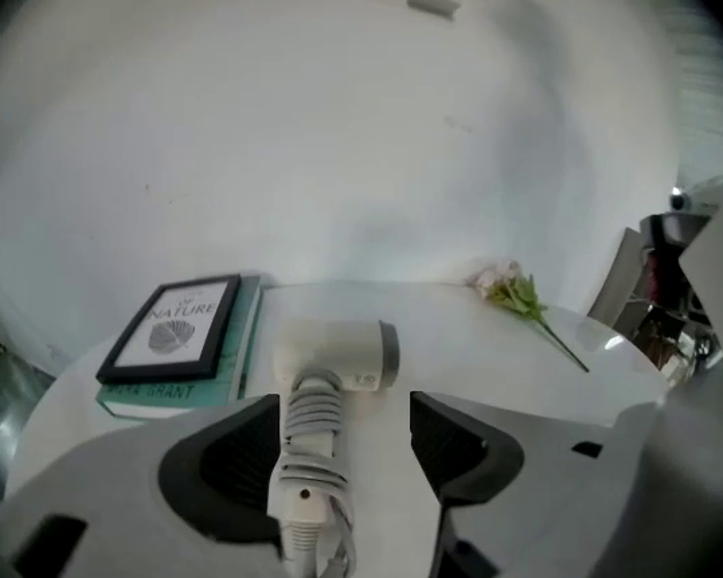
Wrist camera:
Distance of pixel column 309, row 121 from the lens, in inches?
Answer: 11 in.
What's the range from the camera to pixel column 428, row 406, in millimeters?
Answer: 72 mm.
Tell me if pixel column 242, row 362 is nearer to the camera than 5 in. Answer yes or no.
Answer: No.
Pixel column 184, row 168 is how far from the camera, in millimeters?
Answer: 258 mm.
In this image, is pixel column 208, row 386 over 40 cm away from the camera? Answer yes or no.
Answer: No.
